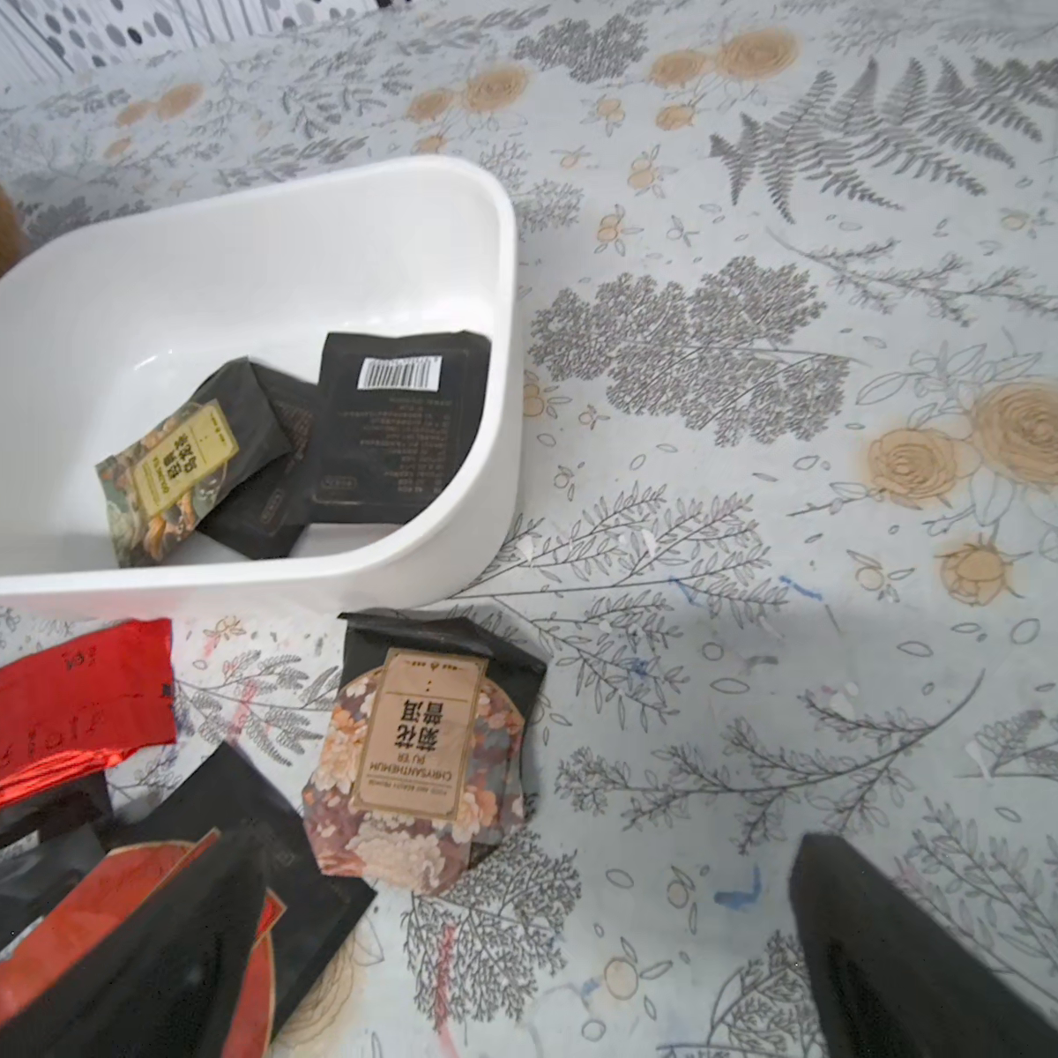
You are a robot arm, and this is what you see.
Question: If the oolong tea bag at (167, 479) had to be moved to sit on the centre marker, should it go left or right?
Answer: right

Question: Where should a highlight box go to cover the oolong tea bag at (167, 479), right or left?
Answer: left

